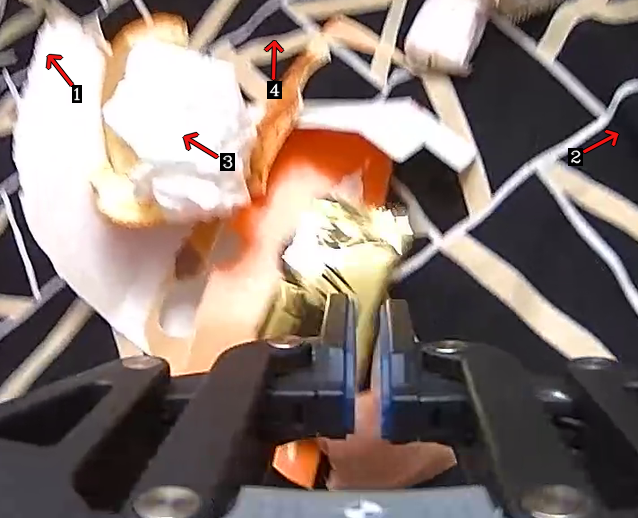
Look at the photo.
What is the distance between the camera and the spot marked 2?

8.3 in

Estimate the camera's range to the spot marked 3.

7.8 in

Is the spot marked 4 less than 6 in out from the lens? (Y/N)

N

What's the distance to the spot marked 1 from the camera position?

9.2 in

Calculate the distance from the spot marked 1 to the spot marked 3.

3.2 in

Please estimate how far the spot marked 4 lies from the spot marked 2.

5.9 in

